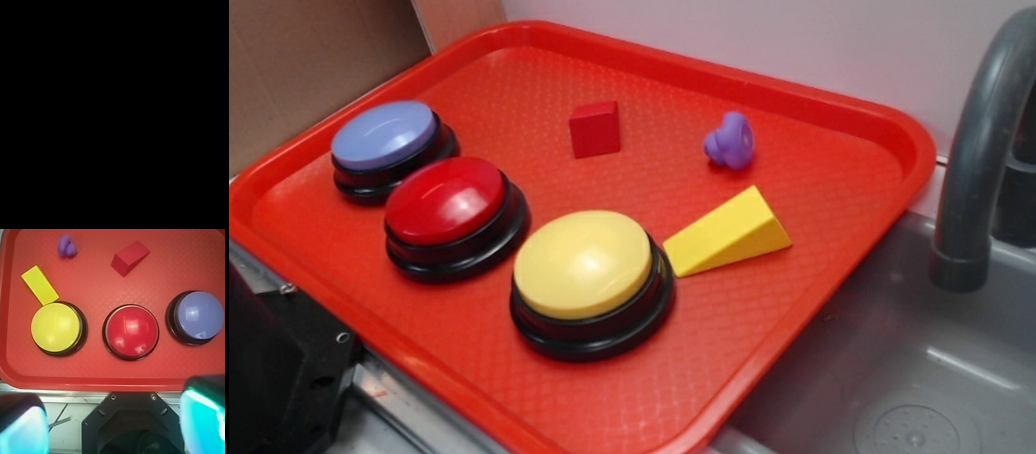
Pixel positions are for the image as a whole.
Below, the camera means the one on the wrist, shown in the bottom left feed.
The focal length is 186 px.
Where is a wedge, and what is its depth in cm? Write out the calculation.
Pixel: (131, 257)
Edge pixels: (122, 250), (137, 265)
Size in the image = sqrt((137 - 122)^2 + (265 - 250)^2) = 21 px
True size ≈ 3.2 cm
Distance = focal length * true size / size in the image = 186 * 3.2 / 21 = 28.3 cm
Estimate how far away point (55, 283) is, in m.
0.30
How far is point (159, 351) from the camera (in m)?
0.29
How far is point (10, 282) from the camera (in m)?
0.30
